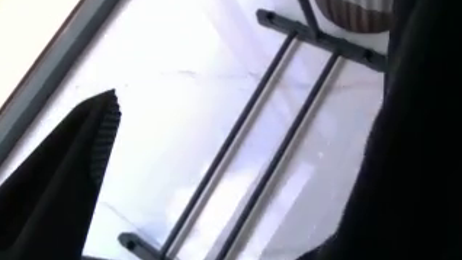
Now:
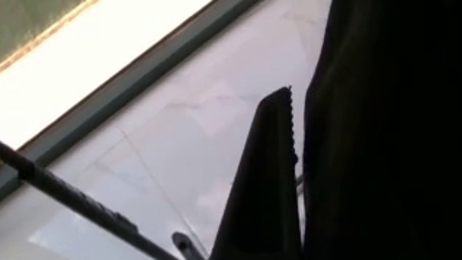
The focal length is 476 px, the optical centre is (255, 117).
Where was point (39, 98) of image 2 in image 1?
out of view
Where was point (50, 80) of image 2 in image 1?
out of view
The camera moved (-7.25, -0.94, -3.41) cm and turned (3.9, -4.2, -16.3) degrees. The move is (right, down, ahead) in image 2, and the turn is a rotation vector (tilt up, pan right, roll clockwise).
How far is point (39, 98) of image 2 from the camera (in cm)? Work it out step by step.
Match in image 1: out of view, so can't triangulate
Depth ≈ 148.3 cm
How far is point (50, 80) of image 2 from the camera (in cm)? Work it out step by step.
Match in image 1: out of view, so can't triangulate
Depth ≈ 147.1 cm
